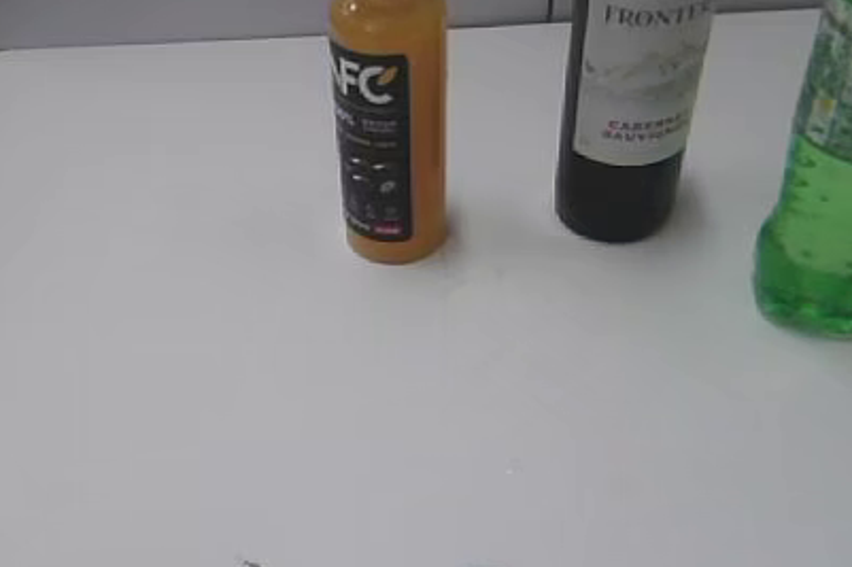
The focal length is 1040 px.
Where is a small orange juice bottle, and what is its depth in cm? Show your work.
Location: (389, 1)
Opposite edges: (334, 79), (445, 79)
Apparent size = 445 − 334 = 111 px
Actual size ≈ 4.9 cm
Depth = focal length × actual size ÷ apparent size = 1040 × 4.9 ÷ 111 = 45.9 cm
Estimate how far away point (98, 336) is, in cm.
50.5
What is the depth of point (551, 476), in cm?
43.5
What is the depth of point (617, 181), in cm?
49.8
